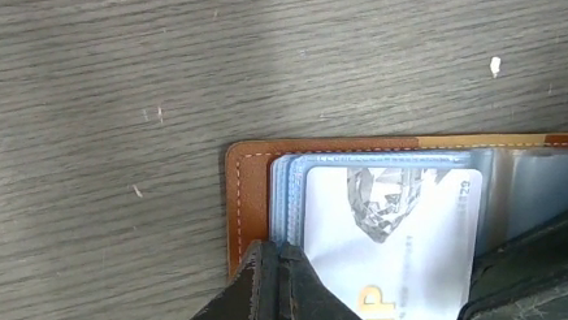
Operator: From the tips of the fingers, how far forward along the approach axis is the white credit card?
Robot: 0.8 centimeters
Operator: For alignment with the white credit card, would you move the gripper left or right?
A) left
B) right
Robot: B) right
